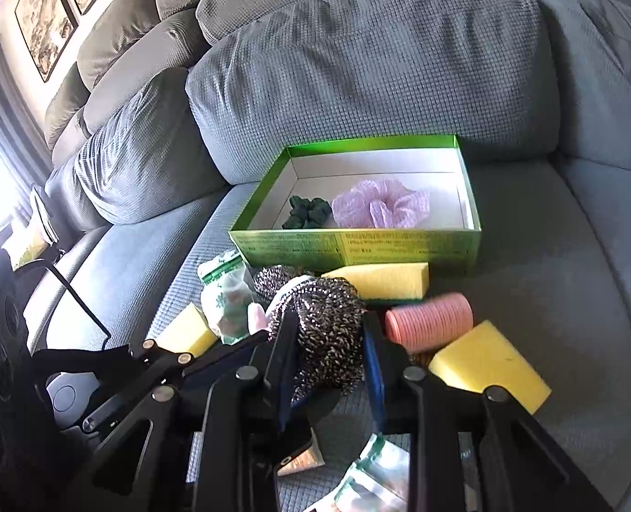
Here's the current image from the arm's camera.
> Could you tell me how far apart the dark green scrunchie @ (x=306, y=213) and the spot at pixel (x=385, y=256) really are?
About 0.135 meters.
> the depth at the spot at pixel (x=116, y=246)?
About 0.694 meters.
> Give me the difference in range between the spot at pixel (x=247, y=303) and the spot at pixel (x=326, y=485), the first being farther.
About 0.113 meters.
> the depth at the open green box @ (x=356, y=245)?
About 0.279 meters.
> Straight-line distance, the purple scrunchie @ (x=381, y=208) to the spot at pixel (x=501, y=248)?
About 0.155 meters.
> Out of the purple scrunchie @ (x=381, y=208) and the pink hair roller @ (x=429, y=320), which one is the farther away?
The purple scrunchie.
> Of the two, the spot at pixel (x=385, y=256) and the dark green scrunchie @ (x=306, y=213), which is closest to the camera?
The spot at pixel (x=385, y=256).
